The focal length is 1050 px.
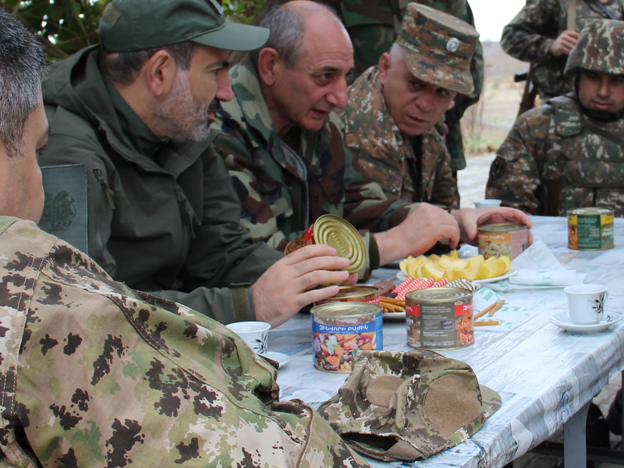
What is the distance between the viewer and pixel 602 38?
4.81m

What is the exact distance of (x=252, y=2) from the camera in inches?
241

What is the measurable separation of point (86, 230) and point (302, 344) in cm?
58

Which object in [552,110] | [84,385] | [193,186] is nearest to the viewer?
[84,385]

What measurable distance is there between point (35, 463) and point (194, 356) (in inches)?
8.9

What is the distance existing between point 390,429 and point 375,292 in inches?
28.3

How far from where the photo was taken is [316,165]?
12.8 feet

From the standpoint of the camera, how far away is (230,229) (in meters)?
3.21

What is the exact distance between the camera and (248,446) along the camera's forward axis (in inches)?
48.7

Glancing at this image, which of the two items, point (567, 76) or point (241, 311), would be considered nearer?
point (241, 311)

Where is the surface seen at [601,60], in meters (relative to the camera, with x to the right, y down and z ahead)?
(1.34, -0.80, 4.75)

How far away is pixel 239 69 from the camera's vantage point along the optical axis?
3.67 meters

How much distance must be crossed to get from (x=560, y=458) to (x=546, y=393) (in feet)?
8.70

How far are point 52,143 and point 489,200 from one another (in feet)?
10.4

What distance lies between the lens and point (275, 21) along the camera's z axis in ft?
11.9

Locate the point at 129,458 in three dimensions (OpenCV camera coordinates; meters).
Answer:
(-0.20, 0.25, 1.18)

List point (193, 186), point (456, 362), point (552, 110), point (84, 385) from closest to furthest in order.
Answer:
1. point (84, 385)
2. point (456, 362)
3. point (193, 186)
4. point (552, 110)

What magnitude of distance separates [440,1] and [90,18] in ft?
6.10

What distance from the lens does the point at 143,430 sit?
1191 millimetres

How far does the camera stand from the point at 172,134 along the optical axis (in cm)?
291

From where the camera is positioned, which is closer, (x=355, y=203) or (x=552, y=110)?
(x=355, y=203)

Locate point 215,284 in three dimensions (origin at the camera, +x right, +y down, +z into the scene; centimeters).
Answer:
(-28, 15, 316)

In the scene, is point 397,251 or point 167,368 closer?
point 167,368
